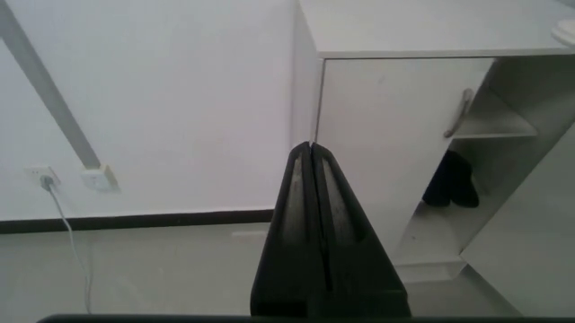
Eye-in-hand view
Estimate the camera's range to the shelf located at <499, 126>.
61 cm
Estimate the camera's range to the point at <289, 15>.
59 cm
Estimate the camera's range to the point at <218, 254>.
99 cm
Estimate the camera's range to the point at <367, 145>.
48 cm
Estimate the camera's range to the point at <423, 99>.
43 cm
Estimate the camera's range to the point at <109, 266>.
95 cm
